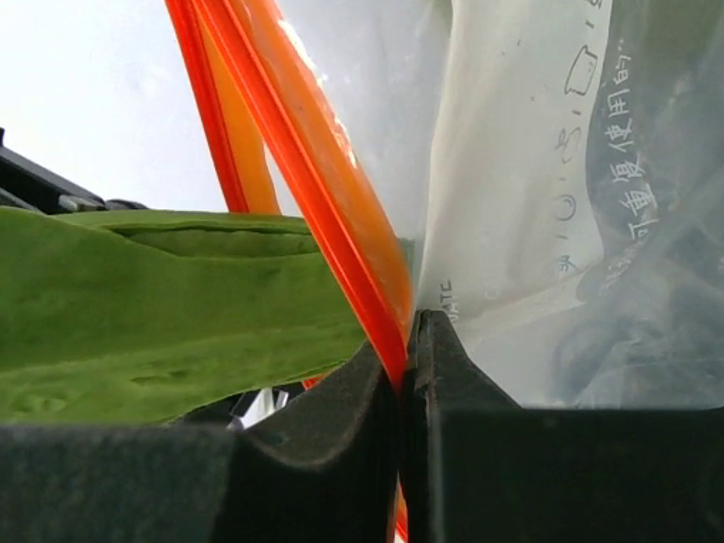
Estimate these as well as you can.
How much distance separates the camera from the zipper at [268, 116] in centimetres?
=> 10.4 cm
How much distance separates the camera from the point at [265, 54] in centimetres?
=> 10.3 cm
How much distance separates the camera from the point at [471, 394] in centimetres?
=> 9.1 cm
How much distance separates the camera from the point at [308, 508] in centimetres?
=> 5.2 cm
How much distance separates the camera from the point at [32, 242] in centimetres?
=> 17.3 cm
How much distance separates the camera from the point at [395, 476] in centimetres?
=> 11.8 cm
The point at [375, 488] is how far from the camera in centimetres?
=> 9.1 cm
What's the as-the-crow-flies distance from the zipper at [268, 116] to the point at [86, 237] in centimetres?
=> 9.9 cm
